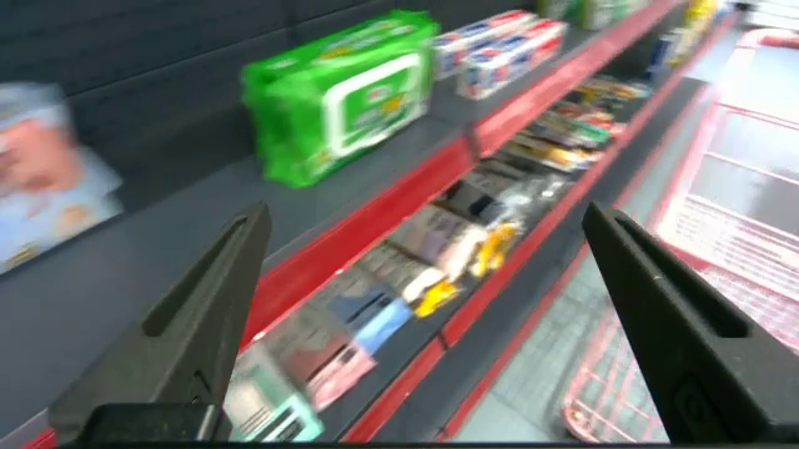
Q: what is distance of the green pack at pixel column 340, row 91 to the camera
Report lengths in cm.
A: Roughly 34.4 centimetres.
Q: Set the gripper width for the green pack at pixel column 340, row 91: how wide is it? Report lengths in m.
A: Roughly 0.107 metres.
